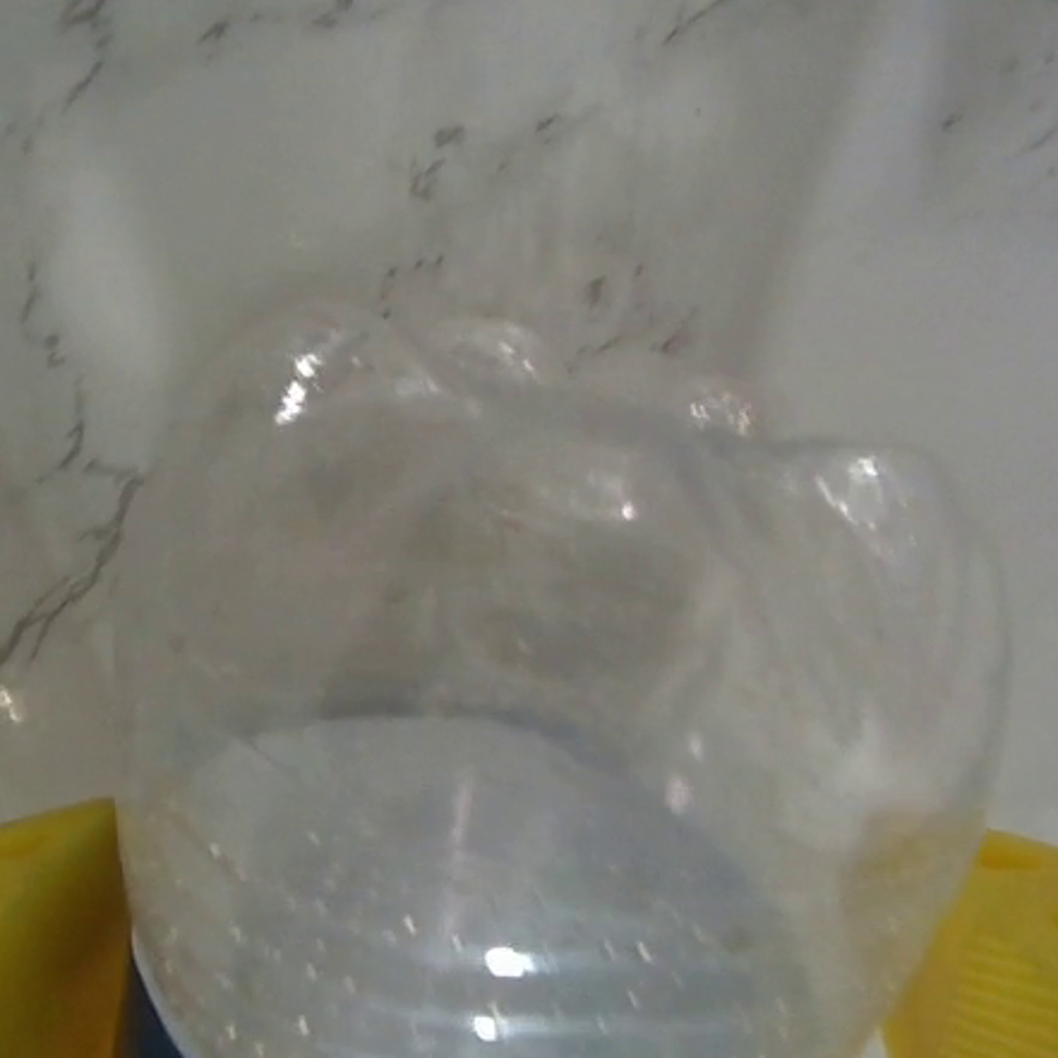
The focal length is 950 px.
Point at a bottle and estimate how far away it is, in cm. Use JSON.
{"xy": [564, 704], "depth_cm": 9.7}
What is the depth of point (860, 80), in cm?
9.8
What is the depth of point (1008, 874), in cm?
7.4
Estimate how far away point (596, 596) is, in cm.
9.9
